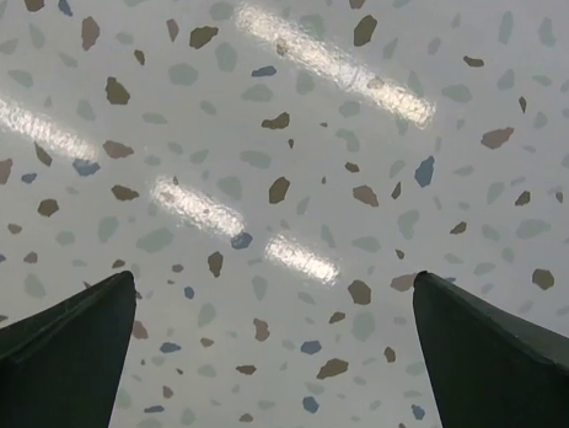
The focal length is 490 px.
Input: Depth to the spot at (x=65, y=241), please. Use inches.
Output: 13.8 in
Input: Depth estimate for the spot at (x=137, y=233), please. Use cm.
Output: 34.8 cm
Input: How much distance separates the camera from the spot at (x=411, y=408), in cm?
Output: 38.5 cm
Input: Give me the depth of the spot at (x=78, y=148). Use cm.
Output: 33.3 cm
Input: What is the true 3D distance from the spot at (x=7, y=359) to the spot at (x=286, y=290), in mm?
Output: 286 mm
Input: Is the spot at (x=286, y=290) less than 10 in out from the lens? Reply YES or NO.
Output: NO
